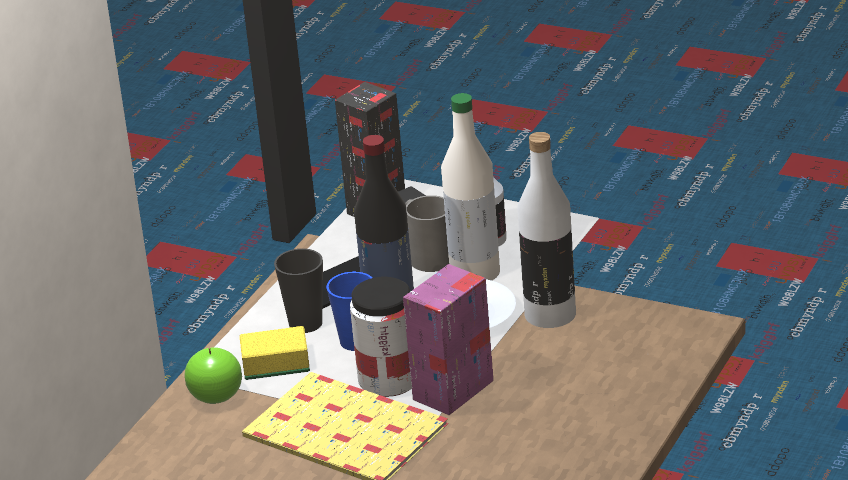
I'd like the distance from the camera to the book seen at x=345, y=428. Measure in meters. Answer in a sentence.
Looking through the camera, the book seen at x=345, y=428 is about 3.83m away.

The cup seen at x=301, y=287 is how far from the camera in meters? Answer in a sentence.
The depth of the cup seen at x=301, y=287 is 4.00m.

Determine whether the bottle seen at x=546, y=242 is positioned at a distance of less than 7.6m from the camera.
Yes.

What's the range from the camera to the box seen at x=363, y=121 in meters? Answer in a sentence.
The depth of the box seen at x=363, y=121 is 4.19m.

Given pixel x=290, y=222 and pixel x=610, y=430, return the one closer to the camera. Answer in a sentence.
Between pixel x=290, y=222 and pixel x=610, y=430, the one closer to the camera is pixel x=610, y=430.

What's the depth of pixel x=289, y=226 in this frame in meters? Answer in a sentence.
Pixel x=289, y=226 has a depth from the camera of 5.71m.

